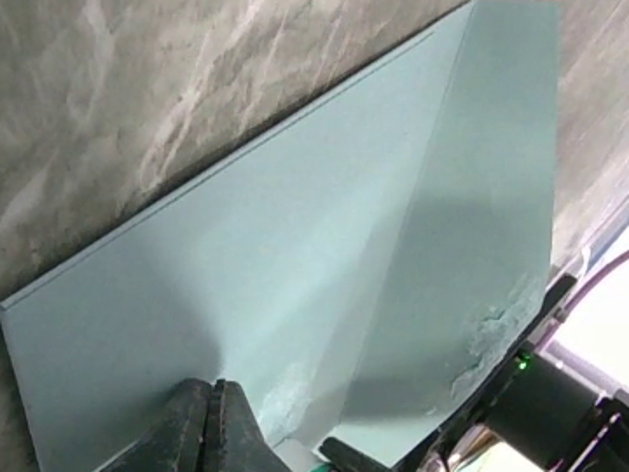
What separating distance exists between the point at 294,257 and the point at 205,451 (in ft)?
0.18

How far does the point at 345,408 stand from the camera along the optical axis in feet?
0.81

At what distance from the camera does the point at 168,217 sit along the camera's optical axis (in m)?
0.10

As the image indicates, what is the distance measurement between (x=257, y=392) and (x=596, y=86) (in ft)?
0.61

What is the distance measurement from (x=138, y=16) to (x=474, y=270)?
0.15 meters

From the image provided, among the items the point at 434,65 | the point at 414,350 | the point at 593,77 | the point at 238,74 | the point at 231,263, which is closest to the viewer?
the point at 238,74

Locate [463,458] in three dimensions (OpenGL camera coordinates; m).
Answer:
(0.104, -0.156, -0.529)

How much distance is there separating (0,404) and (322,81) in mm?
70

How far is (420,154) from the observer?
177mm

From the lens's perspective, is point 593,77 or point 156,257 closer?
point 156,257

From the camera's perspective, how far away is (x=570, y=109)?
0.28 meters

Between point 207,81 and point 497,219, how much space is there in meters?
0.13

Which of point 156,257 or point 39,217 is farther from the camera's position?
point 156,257

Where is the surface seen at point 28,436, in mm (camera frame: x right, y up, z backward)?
(-44, -30, -109)

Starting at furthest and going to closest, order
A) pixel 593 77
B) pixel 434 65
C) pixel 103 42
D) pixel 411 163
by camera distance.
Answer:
1. pixel 593 77
2. pixel 411 163
3. pixel 434 65
4. pixel 103 42

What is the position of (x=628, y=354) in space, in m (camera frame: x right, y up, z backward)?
(0.327, -0.125, -0.817)

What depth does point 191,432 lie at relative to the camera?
0.352 feet

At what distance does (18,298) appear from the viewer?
8.7 centimetres

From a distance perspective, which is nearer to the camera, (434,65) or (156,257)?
(156,257)

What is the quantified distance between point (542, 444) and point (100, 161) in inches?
18.13

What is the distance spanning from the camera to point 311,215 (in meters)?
0.15

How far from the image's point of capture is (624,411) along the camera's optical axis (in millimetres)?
482

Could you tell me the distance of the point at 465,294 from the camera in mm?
226
